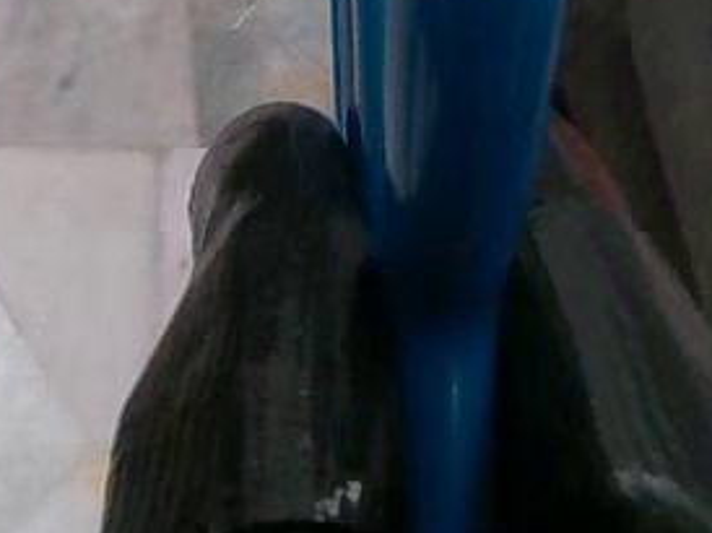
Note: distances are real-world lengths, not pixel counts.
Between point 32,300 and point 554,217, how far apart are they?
841 mm

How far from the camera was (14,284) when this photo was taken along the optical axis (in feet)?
2.832

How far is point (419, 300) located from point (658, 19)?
3.001ft

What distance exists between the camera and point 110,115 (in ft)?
3.233

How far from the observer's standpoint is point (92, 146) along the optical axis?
961 millimetres

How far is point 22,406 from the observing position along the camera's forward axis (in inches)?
32.10

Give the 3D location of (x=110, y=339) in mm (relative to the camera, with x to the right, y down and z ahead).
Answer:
(-207, 61, 872)

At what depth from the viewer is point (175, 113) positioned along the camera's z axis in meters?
1.017

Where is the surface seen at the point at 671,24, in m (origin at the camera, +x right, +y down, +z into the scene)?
(0.258, -0.202, 0.898)

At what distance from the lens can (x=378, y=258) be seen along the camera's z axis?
0.066 m

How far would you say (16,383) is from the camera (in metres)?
0.821

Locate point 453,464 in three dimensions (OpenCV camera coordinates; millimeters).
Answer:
(6, 12, 66)

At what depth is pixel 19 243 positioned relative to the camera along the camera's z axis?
88.3cm

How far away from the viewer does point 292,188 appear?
2.83 inches
